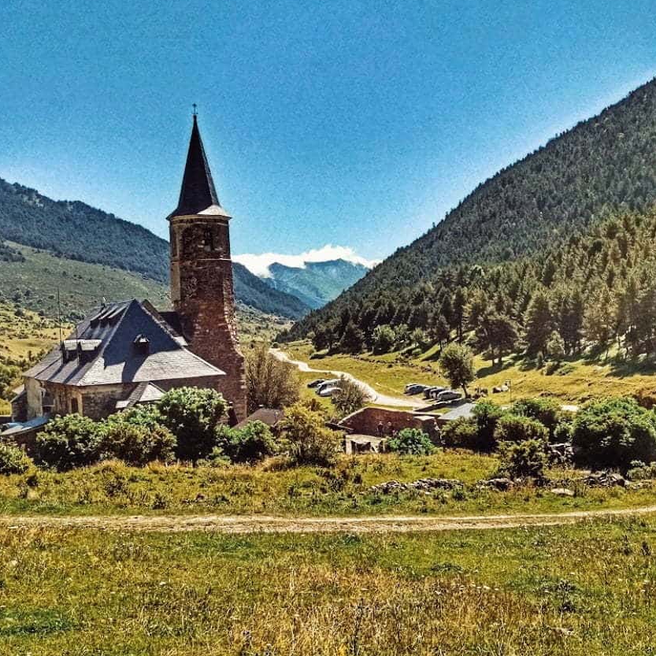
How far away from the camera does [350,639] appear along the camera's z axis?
884 cm

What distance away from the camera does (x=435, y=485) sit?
81.5ft

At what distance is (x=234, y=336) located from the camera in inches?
1808

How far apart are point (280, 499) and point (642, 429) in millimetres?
23014

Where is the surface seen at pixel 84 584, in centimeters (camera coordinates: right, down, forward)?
(-448, 473, 1124)

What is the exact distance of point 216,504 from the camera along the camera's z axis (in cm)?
2047

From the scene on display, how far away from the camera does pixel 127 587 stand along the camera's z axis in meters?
11.2

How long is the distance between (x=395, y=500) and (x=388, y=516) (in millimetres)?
1943

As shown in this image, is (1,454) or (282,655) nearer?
(282,655)

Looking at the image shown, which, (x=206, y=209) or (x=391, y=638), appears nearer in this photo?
(x=391, y=638)

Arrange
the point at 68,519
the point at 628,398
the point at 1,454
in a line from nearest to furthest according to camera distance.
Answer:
the point at 68,519, the point at 1,454, the point at 628,398

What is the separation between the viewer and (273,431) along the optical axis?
132 feet

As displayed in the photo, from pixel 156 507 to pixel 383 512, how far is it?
7.40 meters

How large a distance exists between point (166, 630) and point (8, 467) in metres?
18.3

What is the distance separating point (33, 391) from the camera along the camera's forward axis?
162 ft

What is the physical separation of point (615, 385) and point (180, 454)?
187 ft

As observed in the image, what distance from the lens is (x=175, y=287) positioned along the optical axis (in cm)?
4670

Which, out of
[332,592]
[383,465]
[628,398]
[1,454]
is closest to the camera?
[332,592]

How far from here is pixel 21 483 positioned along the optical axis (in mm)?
22125

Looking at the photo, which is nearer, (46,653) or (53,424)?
(46,653)

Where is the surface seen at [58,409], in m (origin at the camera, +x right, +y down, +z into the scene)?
(-18.57, 5.65, 42.12)

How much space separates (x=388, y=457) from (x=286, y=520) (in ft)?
49.2

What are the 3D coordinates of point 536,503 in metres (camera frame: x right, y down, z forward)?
(7.61, 6.41, 22.37)
